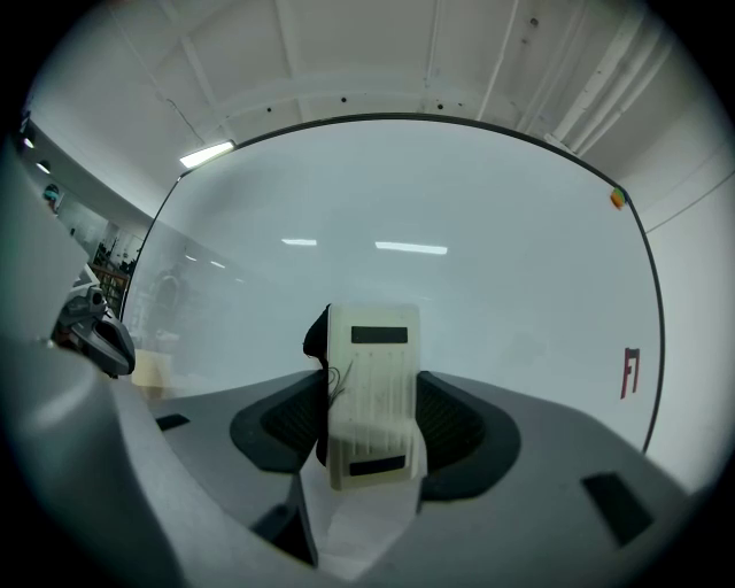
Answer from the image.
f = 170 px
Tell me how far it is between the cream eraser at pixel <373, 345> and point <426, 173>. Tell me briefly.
It comes to 18.4 centimeters.
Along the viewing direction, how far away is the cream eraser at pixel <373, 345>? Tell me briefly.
Roughly 9.1 centimeters.
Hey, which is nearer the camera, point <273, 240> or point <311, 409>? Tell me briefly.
Point <311, 409>.
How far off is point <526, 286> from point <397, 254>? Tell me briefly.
Best guess: 11.6 centimeters.
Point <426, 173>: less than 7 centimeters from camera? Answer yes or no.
no
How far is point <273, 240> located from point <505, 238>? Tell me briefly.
Close to 23.2 centimeters.
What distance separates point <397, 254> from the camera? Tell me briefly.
Approximately 14.4 centimeters.
